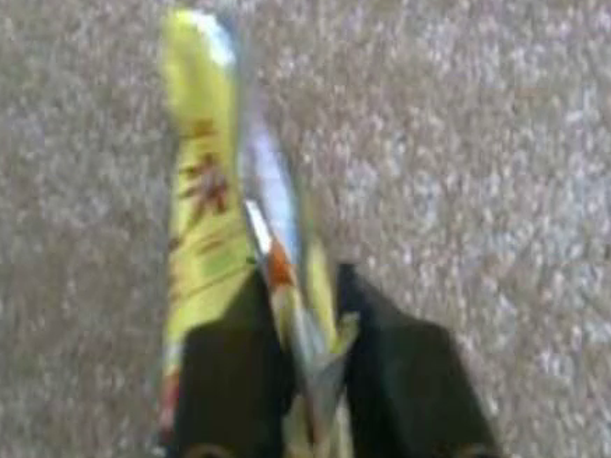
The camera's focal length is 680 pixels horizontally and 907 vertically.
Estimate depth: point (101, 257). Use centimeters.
15.3 centimeters.
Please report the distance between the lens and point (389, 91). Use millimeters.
173 millimeters.
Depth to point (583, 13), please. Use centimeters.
18.6 centimeters.
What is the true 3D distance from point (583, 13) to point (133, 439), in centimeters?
13.9 centimeters.
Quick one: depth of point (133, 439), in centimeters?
13.6 centimeters.
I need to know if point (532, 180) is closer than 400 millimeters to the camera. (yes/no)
Yes.
